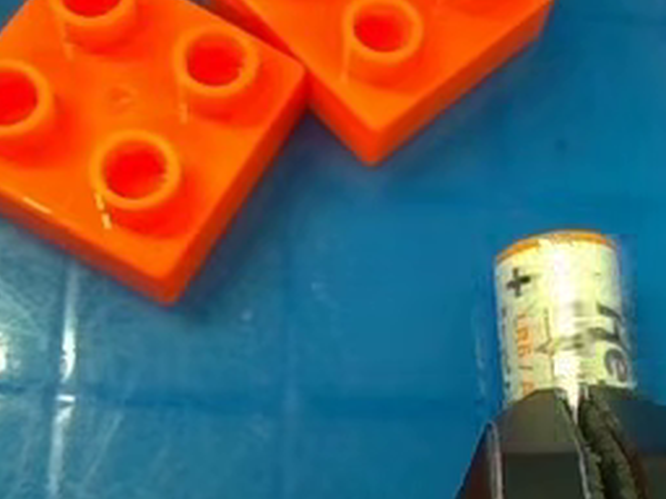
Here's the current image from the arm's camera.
Q1. How much distance separates the camera from the surface at x=162, y=393 (inches)? Reply in plain English.
A1. 4.6in.

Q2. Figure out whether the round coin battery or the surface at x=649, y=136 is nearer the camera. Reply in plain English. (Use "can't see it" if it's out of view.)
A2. can't see it

Q3. I need to know: is the surface at x=532, y=19 over 10in from the camera? True or false?
A3. false

Q4. Give me the depth of the battery. Give it in inches. Reply in plain English. (Use "can't see it" if it's out of view.)
A4. Roughly 4.1in.

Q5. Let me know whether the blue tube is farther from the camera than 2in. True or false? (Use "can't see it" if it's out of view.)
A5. can't see it

